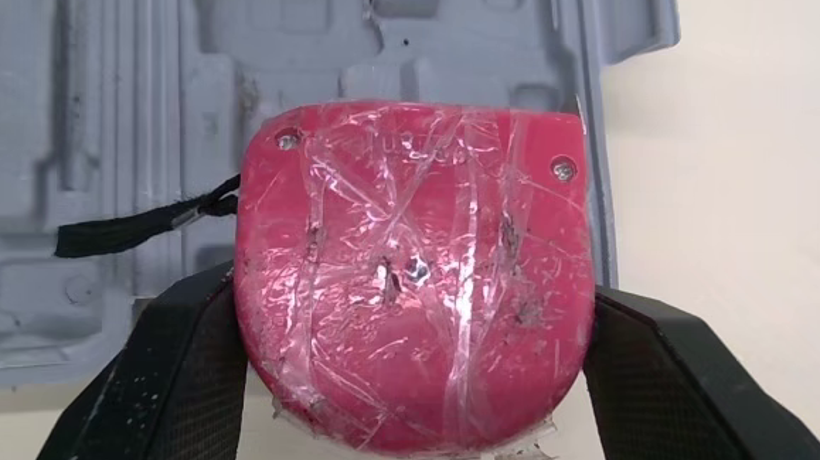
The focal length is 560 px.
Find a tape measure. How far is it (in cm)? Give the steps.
Location: (410, 292)
Endpoints: (236, 268), (592, 291)
Size in the image = sqrt((592 - 236)**2 + (291 - 268)**2) = 357 px
True size ~ 5.5 cm
Depth = focal length * true size / size in the image = 560 * 5.5 / 357 = 8.6 cm
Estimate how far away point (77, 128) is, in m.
0.138
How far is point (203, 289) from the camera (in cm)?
8.8
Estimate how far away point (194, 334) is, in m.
0.074
